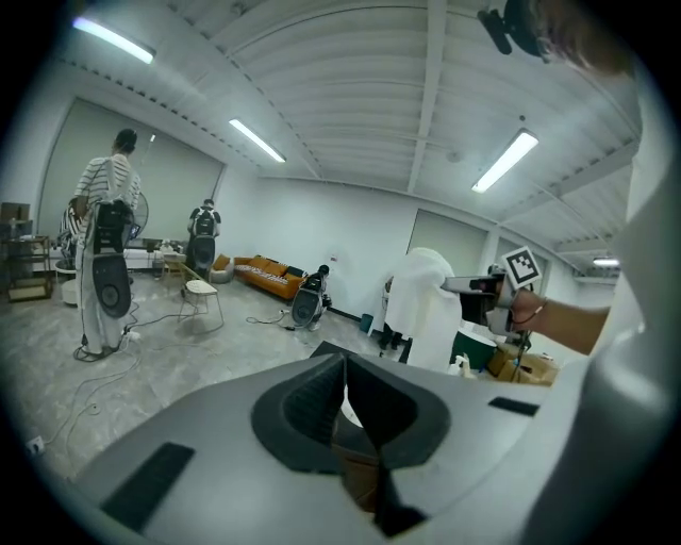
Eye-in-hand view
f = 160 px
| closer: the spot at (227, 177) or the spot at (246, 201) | The spot at (227, 177). |
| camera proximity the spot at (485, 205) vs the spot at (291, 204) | The spot at (485, 205). |
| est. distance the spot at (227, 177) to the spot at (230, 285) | 8.3 feet. |
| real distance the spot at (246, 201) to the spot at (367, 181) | 10.3 feet. |
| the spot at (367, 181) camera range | 9.7 feet. |
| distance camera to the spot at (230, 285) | 9.8 feet. |
